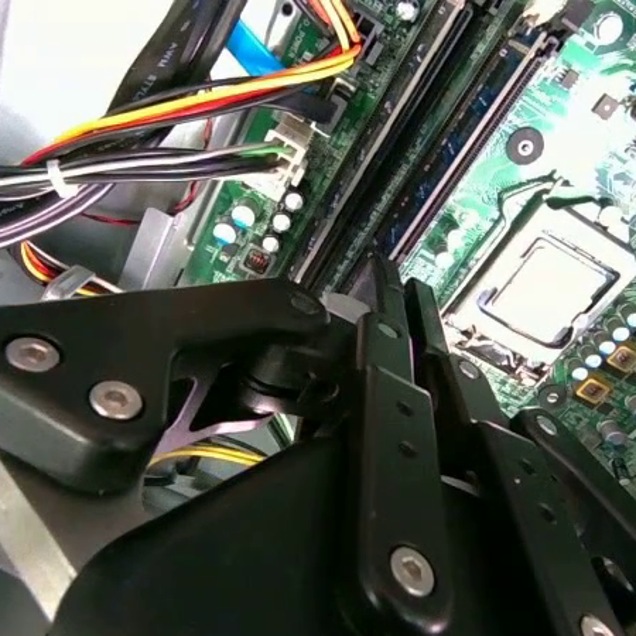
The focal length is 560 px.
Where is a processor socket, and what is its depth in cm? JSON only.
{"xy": [556, 272], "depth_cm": 19.8}
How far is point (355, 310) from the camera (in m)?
0.135
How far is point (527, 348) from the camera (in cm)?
21.6
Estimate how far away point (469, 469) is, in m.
0.097
